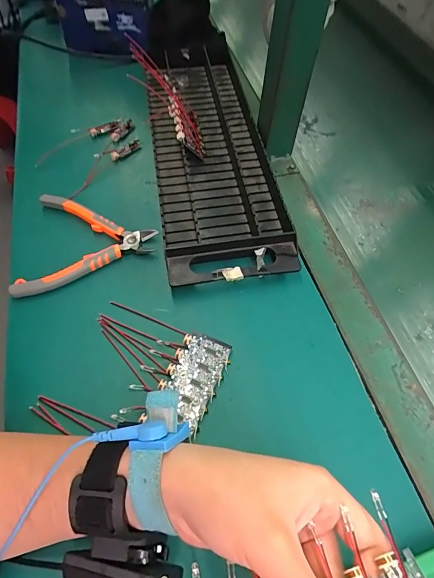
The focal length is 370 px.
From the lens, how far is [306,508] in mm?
179

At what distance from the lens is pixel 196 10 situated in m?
0.547

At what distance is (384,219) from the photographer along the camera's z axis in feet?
1.457

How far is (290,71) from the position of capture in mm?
377

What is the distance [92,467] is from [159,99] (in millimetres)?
510

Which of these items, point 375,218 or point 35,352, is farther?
point 375,218

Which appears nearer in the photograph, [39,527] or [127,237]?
[39,527]

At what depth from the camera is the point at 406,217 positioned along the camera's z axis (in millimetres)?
443

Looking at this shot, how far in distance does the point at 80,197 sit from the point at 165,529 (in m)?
0.378

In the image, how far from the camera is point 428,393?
12.79 inches

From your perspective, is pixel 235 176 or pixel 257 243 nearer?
pixel 257 243

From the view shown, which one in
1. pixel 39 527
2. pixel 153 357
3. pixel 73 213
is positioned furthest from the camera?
pixel 73 213

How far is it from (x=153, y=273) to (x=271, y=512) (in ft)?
0.869

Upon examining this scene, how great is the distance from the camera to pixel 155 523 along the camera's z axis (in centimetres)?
19.6

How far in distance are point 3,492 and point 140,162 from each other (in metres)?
0.377

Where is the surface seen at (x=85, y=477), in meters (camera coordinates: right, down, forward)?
(-0.073, 0.105, 0.203)

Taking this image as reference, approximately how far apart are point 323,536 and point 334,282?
0.247m

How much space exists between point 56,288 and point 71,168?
0.207m

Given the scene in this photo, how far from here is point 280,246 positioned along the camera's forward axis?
380mm

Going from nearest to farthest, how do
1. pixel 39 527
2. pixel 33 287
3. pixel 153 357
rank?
pixel 39 527 < pixel 153 357 < pixel 33 287

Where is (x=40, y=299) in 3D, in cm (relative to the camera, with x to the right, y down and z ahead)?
(-18.1, 1.1, 37.5)

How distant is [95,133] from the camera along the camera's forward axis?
19.10 inches

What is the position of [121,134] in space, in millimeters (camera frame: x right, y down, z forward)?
(-128, -206, 489)
